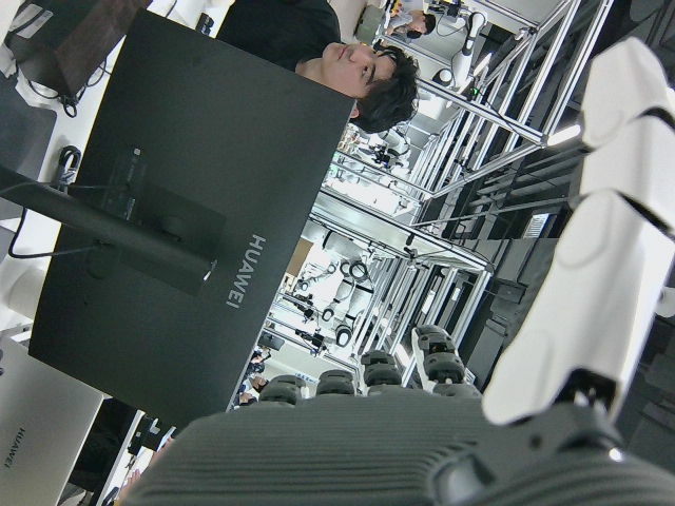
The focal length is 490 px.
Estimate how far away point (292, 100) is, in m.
0.63
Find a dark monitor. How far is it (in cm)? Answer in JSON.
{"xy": [214, 141], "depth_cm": 64.6}
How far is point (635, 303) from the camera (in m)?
0.09
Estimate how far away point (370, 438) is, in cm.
9.3
